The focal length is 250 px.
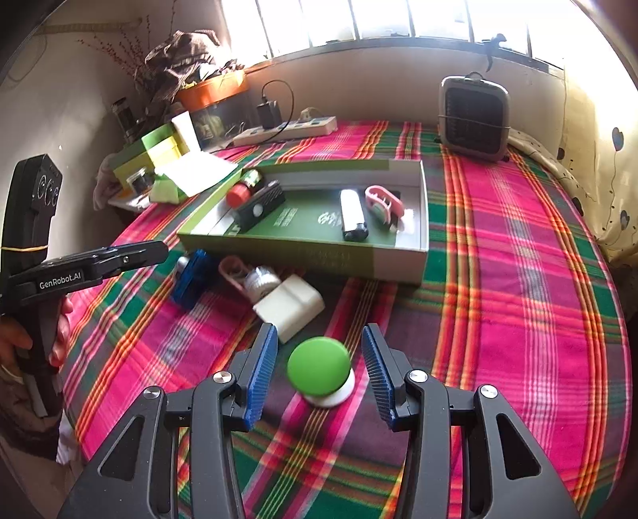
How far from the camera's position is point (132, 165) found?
52.9cm

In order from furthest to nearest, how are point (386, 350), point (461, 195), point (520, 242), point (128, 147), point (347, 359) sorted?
point (128, 147)
point (461, 195)
point (520, 242)
point (347, 359)
point (386, 350)

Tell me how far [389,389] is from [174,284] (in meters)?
0.221

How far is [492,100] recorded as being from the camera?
0.222 meters

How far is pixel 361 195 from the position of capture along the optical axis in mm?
268

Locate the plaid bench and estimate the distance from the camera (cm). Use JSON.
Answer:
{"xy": [518, 247], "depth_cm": 17.6}

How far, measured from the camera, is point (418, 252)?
0.153 m

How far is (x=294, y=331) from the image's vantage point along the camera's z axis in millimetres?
163

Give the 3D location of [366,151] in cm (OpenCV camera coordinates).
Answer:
(8.2, -19.3, 36.7)

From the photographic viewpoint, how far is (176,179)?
346 mm

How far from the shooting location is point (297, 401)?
0.135 m

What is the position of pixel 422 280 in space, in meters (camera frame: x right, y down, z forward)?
(0.081, 0.010, 0.177)

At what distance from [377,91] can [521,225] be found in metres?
0.489

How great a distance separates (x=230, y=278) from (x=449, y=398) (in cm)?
18.0

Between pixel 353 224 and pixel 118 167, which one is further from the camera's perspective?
pixel 118 167

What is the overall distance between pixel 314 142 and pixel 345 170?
0.710ft

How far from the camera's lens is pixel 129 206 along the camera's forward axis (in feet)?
1.661

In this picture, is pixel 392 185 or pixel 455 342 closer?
pixel 455 342

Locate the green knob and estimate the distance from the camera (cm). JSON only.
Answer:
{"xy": [319, 361], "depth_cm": 12.1}
